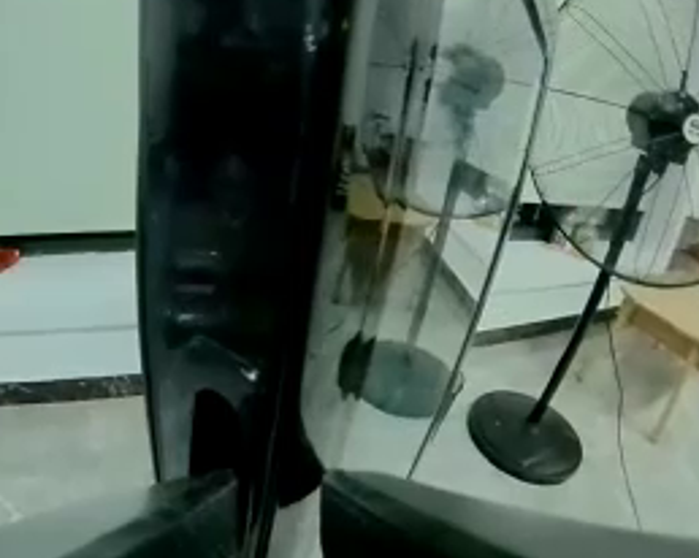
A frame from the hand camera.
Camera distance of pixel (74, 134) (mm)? around 941mm
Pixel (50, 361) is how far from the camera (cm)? around 100.8cm
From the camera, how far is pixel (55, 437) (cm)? around 98.1cm
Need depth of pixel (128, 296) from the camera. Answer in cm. around 104.5cm
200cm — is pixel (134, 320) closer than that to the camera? yep
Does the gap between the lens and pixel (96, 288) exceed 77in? nope
